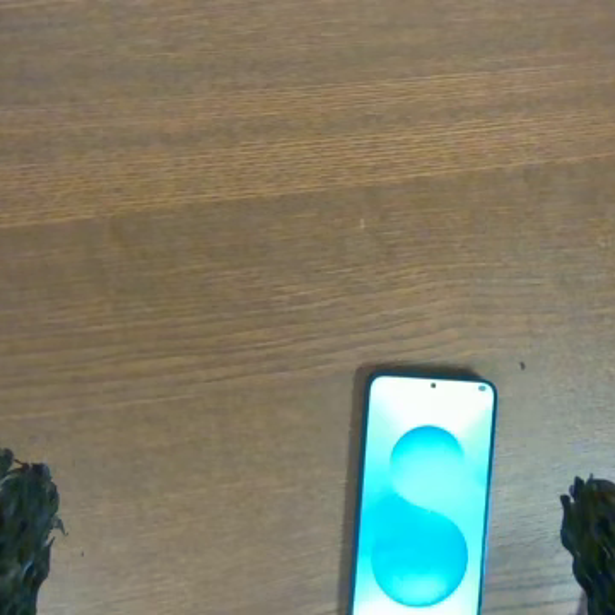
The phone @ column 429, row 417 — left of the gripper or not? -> No
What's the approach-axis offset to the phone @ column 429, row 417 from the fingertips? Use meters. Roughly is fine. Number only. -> 0.19
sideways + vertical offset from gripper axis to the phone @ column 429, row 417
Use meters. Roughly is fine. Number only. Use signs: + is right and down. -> 0.06, 0.12
